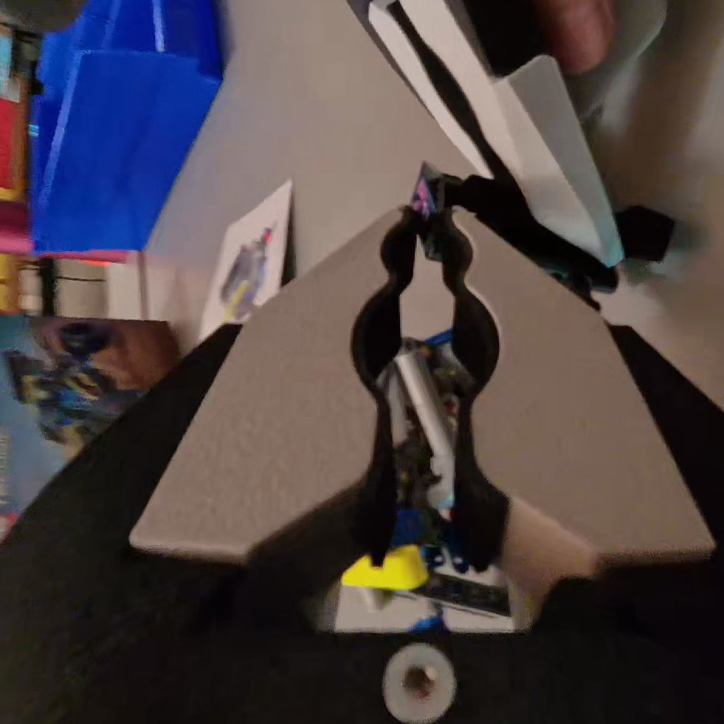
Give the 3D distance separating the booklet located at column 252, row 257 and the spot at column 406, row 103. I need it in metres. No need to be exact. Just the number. 0.17
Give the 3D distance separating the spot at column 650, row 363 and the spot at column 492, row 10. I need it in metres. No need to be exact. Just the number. 0.08
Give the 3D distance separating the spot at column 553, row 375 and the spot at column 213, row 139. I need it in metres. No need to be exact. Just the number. 0.47
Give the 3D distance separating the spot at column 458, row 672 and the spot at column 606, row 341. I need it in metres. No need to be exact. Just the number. 0.05
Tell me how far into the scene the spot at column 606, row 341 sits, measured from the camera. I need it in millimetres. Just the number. 90
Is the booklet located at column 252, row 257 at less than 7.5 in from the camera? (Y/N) N.
